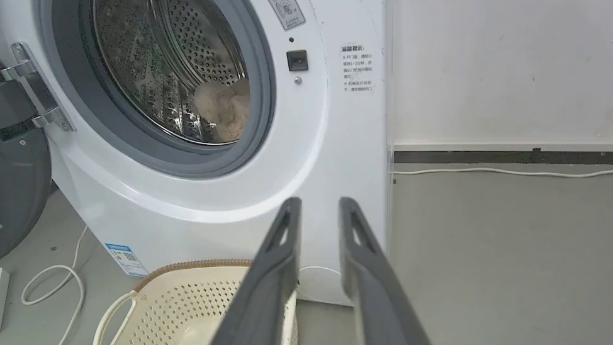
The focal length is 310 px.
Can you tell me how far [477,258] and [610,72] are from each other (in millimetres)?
544

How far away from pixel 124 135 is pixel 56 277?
59.2cm

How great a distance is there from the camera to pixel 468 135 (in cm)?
86.9

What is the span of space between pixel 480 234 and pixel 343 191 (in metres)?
0.477

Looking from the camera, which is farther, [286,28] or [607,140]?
[607,140]

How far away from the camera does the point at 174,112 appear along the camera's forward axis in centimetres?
61.3

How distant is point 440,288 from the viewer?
60.8 centimetres

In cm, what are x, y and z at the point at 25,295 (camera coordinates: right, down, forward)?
(-73.0, 31.9, 76.4)

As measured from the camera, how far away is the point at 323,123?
0.369m

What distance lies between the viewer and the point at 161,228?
569 millimetres

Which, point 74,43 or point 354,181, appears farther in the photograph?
point 74,43

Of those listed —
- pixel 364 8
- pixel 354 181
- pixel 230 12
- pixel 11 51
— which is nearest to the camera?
pixel 364 8

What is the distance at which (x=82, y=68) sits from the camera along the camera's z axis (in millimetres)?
472

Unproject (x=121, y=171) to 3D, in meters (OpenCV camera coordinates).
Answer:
(-0.322, -0.002, 0.536)

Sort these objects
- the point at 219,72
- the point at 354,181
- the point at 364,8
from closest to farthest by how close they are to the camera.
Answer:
the point at 364,8, the point at 354,181, the point at 219,72

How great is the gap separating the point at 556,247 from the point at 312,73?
26.13 inches

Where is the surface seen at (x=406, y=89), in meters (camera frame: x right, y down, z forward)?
(0.271, -0.227, 0.847)

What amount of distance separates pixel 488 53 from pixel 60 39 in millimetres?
847

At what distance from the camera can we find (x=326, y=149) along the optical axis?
0.380m

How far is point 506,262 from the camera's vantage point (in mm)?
627

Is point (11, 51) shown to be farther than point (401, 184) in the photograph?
No

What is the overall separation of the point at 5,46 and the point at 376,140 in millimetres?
535

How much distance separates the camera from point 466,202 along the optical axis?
0.791m
